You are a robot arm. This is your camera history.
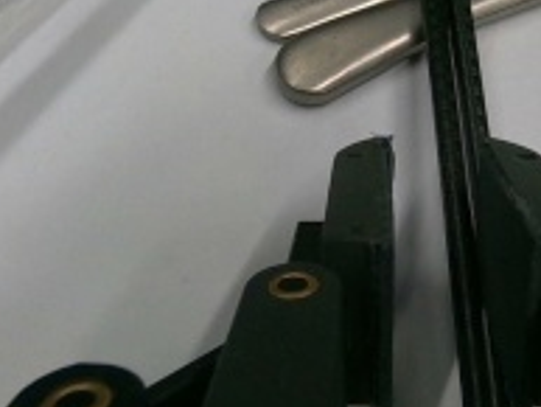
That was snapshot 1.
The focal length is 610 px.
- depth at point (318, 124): 13 cm
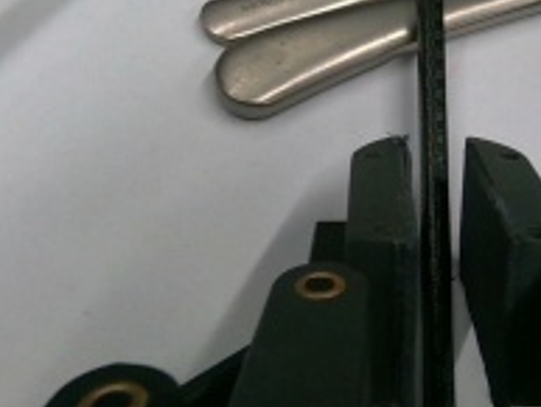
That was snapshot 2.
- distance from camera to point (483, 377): 9 cm
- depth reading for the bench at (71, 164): 12 cm
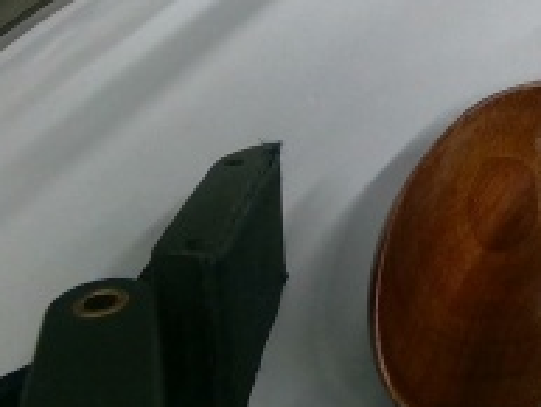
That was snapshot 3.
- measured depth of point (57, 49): 13 cm
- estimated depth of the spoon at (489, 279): 9 cm
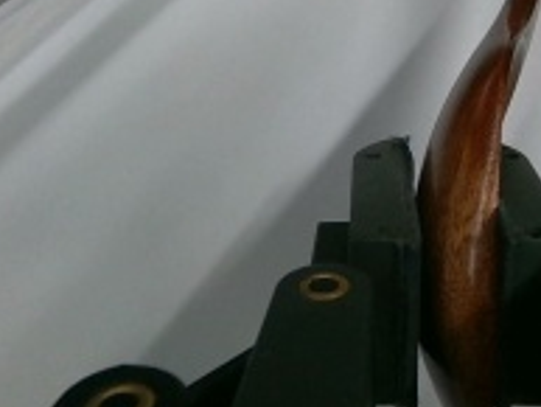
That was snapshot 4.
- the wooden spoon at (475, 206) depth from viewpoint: 8 cm
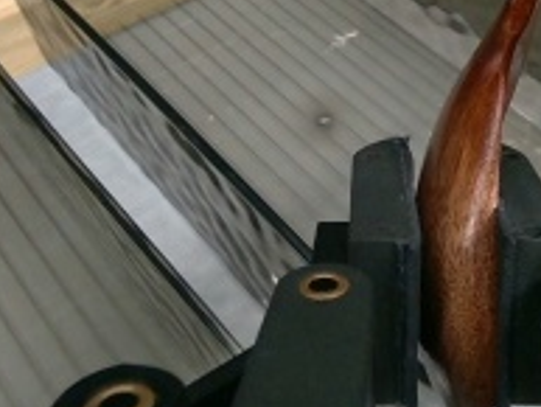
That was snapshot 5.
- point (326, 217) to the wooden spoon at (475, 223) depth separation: 17 cm
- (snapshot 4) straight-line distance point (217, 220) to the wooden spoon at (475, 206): 7 cm
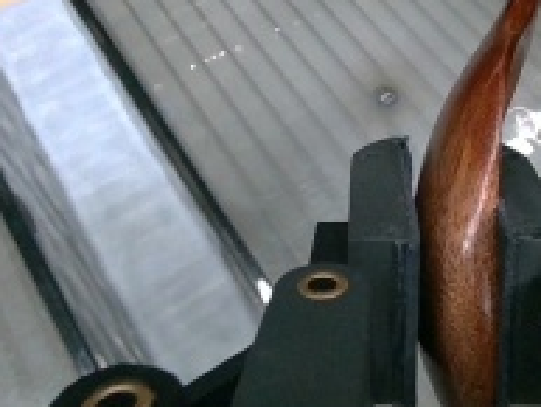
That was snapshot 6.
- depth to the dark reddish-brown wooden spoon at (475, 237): 8 cm
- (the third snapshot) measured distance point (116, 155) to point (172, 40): 3 cm
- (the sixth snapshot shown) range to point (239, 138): 21 cm
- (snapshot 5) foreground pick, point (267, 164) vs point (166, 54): point (267, 164)
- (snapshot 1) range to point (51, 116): 14 cm
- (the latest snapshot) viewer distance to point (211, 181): 21 cm
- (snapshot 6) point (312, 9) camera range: 23 cm
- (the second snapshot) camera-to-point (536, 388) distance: 7 cm
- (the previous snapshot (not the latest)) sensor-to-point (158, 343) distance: 22 cm
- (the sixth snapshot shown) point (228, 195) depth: 20 cm
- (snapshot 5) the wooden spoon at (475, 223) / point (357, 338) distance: 3 cm
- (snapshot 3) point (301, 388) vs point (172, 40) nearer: point (301, 388)
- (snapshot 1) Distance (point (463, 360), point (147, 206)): 7 cm
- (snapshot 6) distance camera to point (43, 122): 22 cm
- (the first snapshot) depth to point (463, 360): 10 cm
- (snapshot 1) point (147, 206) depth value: 13 cm
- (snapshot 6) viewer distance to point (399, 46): 22 cm
